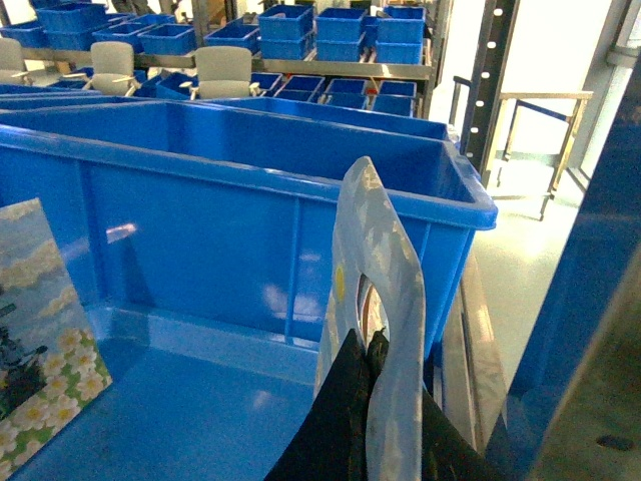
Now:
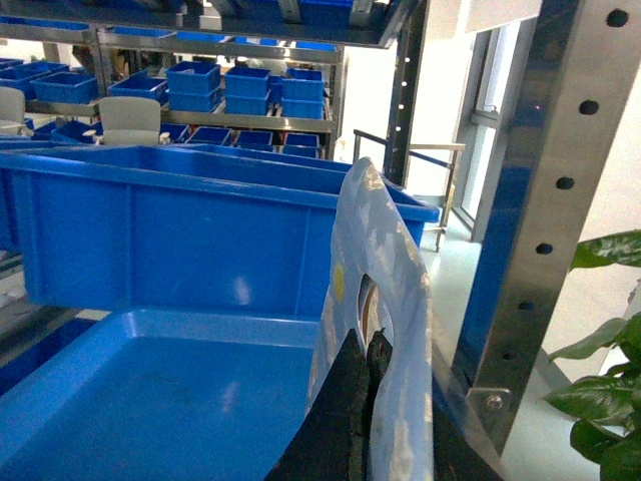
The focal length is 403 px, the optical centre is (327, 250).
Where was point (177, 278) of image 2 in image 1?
[142, 271]
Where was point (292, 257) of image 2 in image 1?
[268, 259]
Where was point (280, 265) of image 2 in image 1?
[254, 268]
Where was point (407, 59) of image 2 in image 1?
out of view
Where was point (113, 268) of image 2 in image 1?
[77, 254]
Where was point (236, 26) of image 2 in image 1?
out of view
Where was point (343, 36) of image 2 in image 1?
out of view
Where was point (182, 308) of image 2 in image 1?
[150, 305]
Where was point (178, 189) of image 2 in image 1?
[128, 169]
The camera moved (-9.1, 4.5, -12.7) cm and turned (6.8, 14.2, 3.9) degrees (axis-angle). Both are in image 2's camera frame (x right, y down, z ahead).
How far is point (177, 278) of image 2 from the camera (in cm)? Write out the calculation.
In image 1: (142, 271)
Lens distortion: small
With the camera's turn undone = (142, 271) rotated by (-6.8, -14.2, -3.9) degrees = (2, 346)
Disparity in x = 2 − 177 = -175 px
Pixels from centre = 2 − 327 = -325 px
Depth = (focal length × move right − pixels from centre × move ahead) ÷ disparity = (403 × (-9.1) − (-325) × (-12.7)) ÷ (-175) = (-3667.3 − 4127.5) ÷ (-175) = -7794.8 ÷ (-175) = 44.5 cm
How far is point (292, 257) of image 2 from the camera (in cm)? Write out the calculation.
In image 1: (268, 259)
Lens distortion: small
With the camera's turn undone = (268, 259) rotated by (-6.8, -14.2, -3.9) degrees = (161, 318)
Disparity in x = 161 − 292 = -131 px
Pixels from centre = 161 − 327 = -166 px
Depth = (focal length × move right − pixels from centre × move ahead) ÷ disparity = (403 × (-9.1) − (-166) × (-12.7)) ÷ (-131) = (-3667.3 − 2108.2) ÷ (-131) = -5775.5 ÷ (-131) = 44.1 cm
